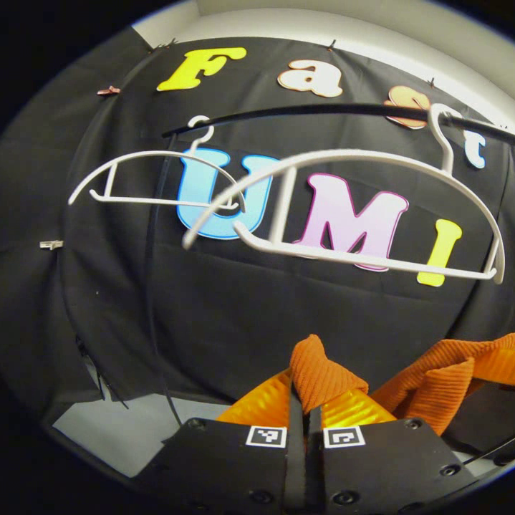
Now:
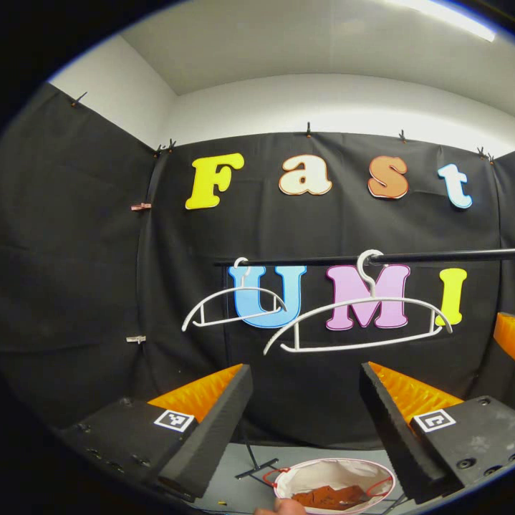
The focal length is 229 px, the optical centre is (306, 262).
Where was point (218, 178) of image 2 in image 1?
[207, 65]
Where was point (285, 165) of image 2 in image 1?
[293, 63]
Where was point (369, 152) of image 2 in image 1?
[394, 80]
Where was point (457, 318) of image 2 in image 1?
[439, 279]
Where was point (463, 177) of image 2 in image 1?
[481, 141]
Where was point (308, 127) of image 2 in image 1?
[332, 43]
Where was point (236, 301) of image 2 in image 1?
[179, 201]
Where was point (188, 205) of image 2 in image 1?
[160, 87]
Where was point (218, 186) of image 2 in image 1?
[205, 71]
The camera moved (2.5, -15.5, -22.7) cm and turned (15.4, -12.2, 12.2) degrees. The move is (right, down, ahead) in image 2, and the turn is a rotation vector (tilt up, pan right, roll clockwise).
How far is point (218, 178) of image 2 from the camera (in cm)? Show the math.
Match in image 1: (207, 65)
Lens distortion: too large to triangulate
Estimated depth ≈ 99.3 cm
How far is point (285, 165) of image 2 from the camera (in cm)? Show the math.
Match in image 1: (293, 63)
Lens distortion: too large to triangulate
Estimated depth ≈ 100.4 cm
